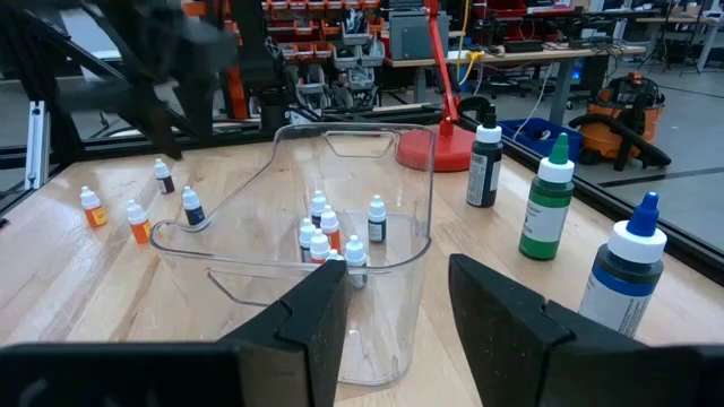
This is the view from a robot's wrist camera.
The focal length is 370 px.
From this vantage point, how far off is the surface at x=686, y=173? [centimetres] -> 206.1 centimetres
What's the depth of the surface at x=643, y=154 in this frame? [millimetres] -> 2055 millimetres
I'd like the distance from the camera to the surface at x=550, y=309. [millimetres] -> 70 millimetres
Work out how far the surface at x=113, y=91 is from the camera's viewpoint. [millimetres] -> 299 millimetres
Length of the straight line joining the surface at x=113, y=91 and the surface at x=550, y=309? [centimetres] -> 35.2 centimetres
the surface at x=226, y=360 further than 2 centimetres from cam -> yes
